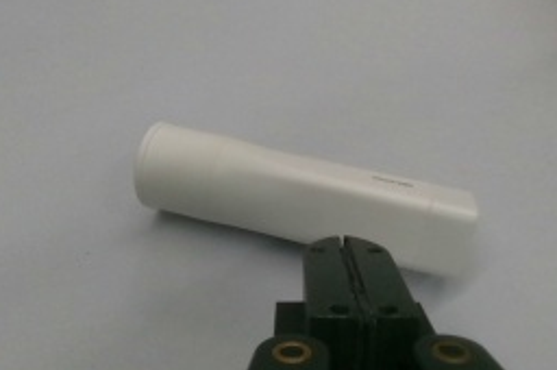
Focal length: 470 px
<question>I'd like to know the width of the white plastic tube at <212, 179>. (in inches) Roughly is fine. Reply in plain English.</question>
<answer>The physical width of the white plastic tube at <212, 179> comes out to 1 inch.</answer>
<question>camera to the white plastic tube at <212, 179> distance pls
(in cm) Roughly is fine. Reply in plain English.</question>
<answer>In this image, the depth of the white plastic tube at <212, 179> is roughly 13 centimetres.</answer>
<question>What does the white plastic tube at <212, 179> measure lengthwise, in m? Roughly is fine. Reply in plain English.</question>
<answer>A ruler laid along the white plastic tube at <212, 179> would read about 0.09 metres.</answer>
